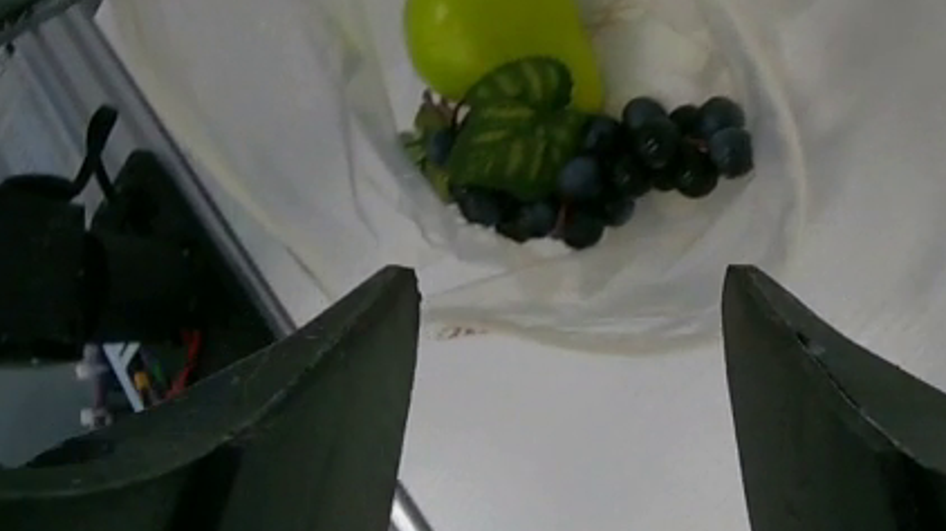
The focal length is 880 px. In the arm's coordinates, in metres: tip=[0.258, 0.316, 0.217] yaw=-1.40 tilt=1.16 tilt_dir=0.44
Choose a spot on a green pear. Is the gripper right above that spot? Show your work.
Green pear: pixel (492, 12)
Going straight down, the gripper lands at: (862, 319)
Error right in the picture ≈ -0.123 m
Error up in the picture ≈ 0.120 m
Picture right, in the arm's axes = (cos(yaw), sin(yaw)) = (cos(-1.40), sin(-1.40)) = (0.170, -0.985)
Picture up, in the arm's axes = (-sin(yaw), cos(yaw)) = (0.985, 0.170)
Move = error right × picture right + error up × picture up = -0.123 × (0.170, -0.985) + 0.120 × (0.985, 0.170) = (0.097, 0.142) m
Target = tip + move = (0.258, 0.316) + (0.097, 0.142) = (0.355, 0.458) m
Length of the move = √(0.097² + 0.142²) = 0.172 m
Lined up (within 0.02 m)? 0.172 ≥ 0.02, so no
